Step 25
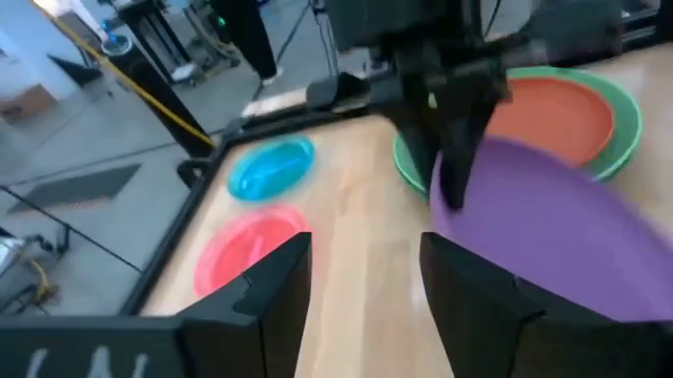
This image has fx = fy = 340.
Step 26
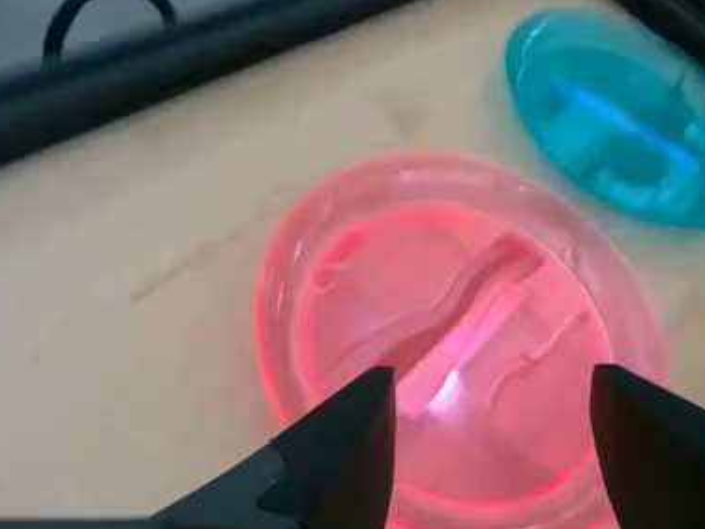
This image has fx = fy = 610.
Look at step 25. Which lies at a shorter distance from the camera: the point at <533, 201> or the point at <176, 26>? the point at <533, 201>
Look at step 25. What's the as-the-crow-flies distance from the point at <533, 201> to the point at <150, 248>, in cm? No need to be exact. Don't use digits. two hundred twenty-four centimetres
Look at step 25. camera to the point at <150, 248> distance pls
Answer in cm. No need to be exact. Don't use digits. two hundred four centimetres
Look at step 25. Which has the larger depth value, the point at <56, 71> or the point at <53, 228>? the point at <56, 71>
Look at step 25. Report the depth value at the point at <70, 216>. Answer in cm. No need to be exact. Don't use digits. two hundred sixty-nine centimetres
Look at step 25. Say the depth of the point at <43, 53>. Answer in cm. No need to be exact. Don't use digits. five hundred nine centimetres
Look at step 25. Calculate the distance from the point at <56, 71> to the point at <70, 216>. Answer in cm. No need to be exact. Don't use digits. four hundred one centimetres
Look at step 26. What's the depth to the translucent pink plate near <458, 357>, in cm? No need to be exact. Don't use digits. twenty-one centimetres
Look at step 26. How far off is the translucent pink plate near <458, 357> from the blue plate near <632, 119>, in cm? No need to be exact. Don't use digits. twenty centimetres
